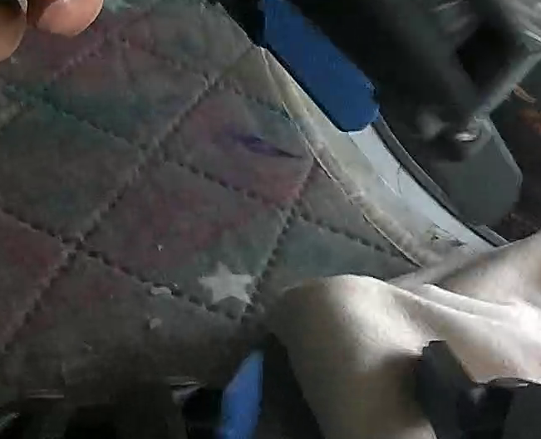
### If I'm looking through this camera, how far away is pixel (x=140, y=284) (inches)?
approximately 7.4 in

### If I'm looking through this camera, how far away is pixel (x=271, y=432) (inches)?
approximately 6.6 in

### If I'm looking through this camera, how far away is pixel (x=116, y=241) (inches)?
approximately 7.7 in

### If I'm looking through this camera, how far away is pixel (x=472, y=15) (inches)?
approximately 3.8 in

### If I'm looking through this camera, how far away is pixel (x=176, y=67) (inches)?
approximately 10.4 in

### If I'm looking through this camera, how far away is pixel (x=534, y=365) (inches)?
approximately 6.5 in

